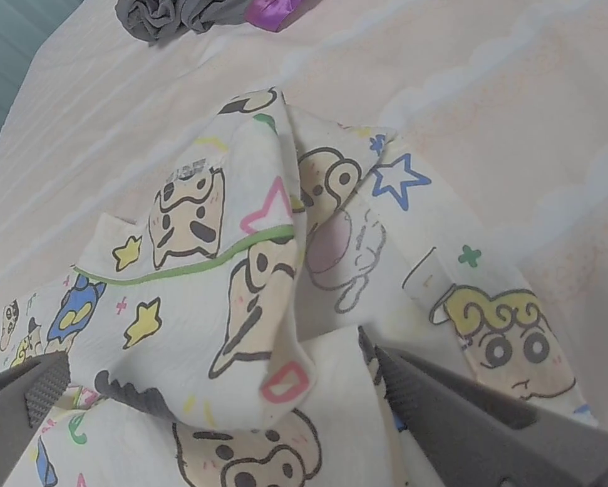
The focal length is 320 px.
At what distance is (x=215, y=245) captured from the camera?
10.7cm

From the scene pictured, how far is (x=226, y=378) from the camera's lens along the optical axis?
0.083 m

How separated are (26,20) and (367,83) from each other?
168.6 cm

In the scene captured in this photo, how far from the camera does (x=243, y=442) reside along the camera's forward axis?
0.093m

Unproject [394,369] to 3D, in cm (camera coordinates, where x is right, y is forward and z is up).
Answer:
(2.6, 9.0, -3.4)

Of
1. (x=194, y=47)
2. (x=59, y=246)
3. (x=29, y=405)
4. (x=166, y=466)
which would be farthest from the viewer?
(x=194, y=47)

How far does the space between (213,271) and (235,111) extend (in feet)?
0.217

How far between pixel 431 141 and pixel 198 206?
102mm

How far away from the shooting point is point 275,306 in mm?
86

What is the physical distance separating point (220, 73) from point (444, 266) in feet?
0.645

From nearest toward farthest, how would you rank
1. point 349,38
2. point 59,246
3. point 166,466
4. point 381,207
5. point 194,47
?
point 166,466 < point 381,207 < point 349,38 < point 59,246 < point 194,47

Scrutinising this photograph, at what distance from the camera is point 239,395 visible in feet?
0.262

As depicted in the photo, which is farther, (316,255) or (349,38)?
(349,38)

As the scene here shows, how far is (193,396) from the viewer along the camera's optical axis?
8.3 centimetres

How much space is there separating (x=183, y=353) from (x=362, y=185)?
0.321ft

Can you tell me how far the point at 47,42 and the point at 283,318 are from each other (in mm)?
1358

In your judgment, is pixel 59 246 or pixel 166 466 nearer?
pixel 166 466

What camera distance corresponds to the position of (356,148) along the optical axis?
0.454ft

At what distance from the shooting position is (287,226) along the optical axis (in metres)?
0.093

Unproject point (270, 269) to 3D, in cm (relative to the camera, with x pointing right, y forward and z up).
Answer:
(-0.9, 9.0, -0.7)

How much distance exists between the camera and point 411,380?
0.083 meters

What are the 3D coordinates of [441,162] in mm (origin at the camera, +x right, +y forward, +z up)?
(58, 132, 31)

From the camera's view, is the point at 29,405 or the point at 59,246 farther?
the point at 59,246
